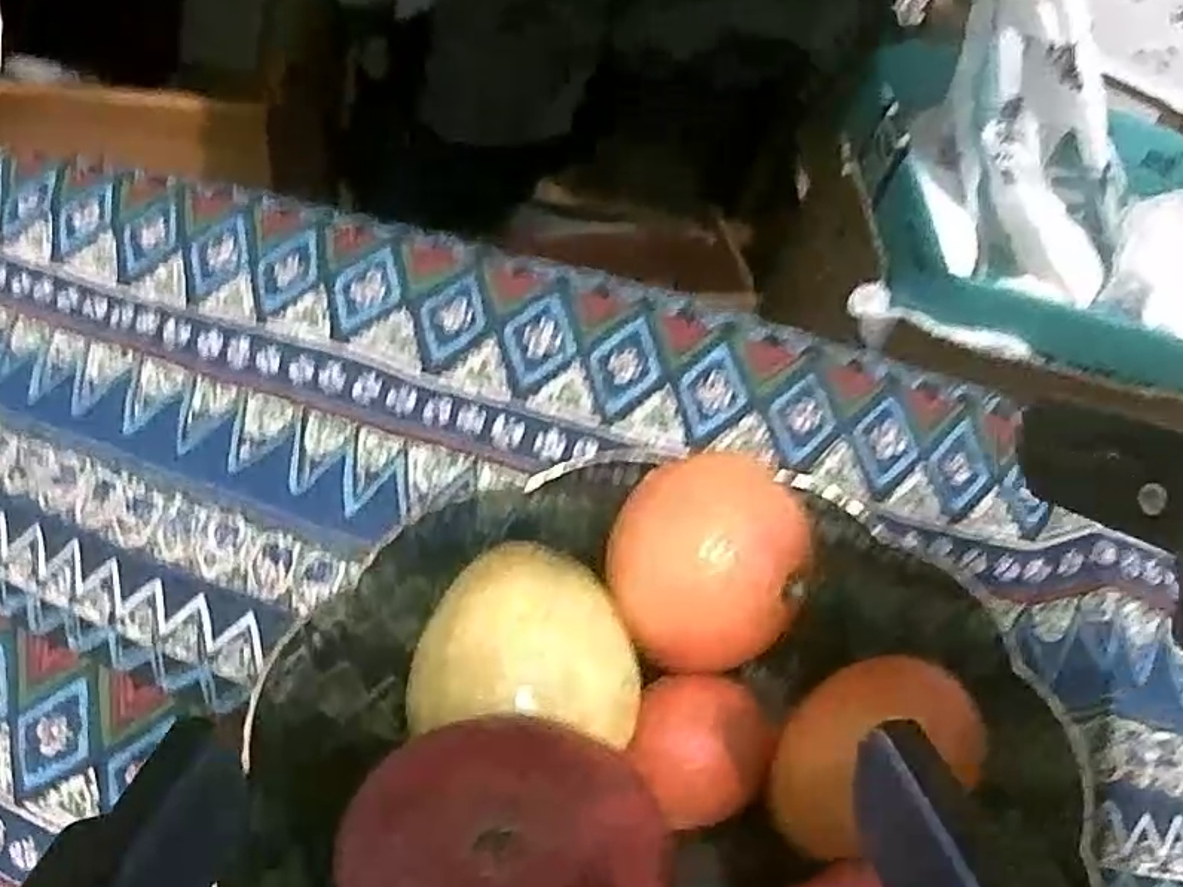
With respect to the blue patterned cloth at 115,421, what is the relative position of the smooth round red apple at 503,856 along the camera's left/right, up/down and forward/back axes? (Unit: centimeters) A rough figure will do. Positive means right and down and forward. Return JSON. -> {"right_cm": 16, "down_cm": 9, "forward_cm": -17}
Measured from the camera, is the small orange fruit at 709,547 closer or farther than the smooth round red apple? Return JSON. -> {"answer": "farther"}
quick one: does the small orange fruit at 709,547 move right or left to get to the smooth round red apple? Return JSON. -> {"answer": "left"}
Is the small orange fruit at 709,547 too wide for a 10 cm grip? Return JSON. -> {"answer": false}
